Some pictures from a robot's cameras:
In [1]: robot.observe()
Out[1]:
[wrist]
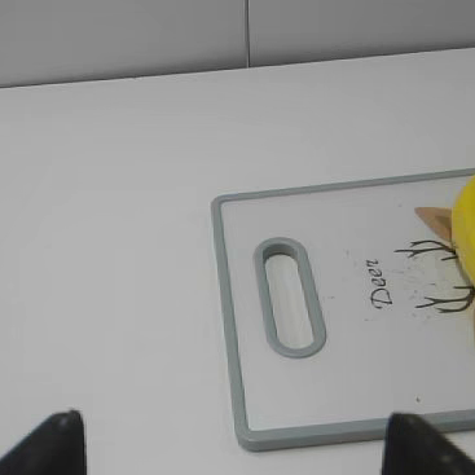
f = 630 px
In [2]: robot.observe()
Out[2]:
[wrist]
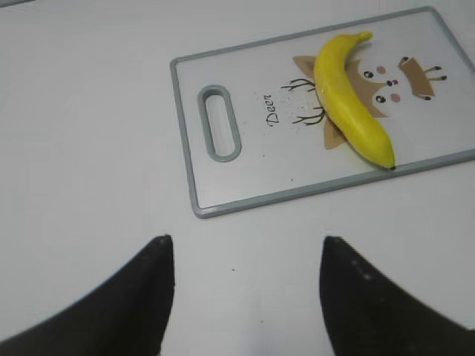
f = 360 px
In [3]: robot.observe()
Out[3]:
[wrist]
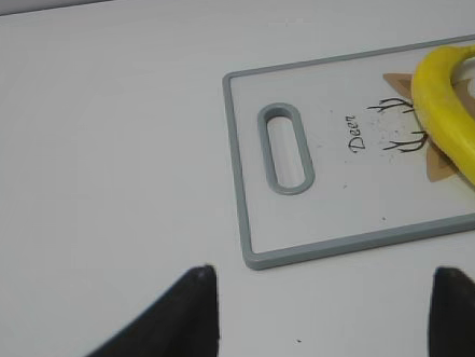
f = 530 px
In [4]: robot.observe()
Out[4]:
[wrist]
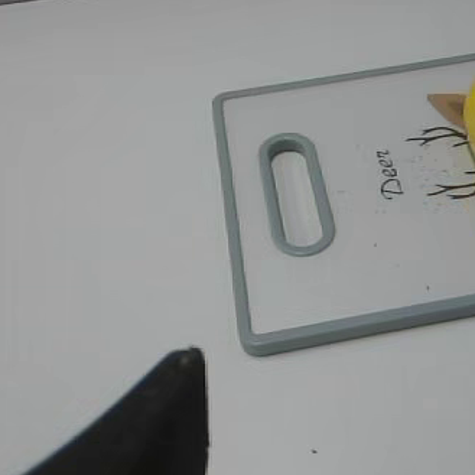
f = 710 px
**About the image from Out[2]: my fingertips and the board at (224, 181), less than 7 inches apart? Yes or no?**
no

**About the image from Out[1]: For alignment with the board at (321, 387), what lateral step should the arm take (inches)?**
2.3 right

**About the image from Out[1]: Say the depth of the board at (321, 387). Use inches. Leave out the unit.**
15.8

